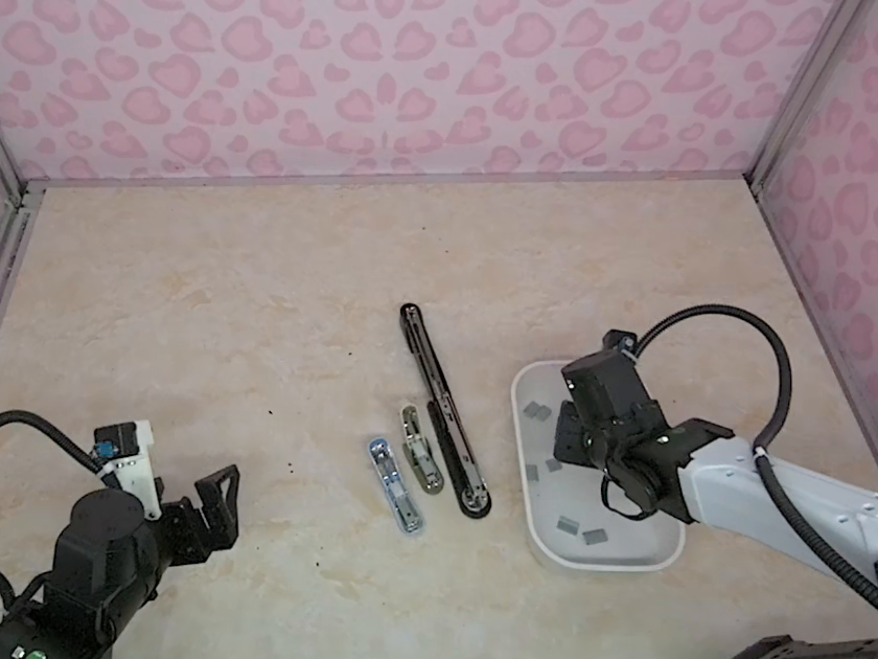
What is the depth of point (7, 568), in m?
0.86
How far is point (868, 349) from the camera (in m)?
1.04
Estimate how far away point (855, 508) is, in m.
0.51
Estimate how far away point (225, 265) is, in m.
1.13
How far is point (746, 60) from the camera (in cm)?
110.4
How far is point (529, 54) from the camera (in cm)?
109.7
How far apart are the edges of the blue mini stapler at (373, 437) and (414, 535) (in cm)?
11.7
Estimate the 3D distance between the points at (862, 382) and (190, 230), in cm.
96.1
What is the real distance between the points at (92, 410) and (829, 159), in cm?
106.4
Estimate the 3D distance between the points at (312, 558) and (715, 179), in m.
0.87
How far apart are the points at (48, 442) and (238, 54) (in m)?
0.62
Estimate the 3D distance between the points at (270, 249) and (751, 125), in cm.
75.4
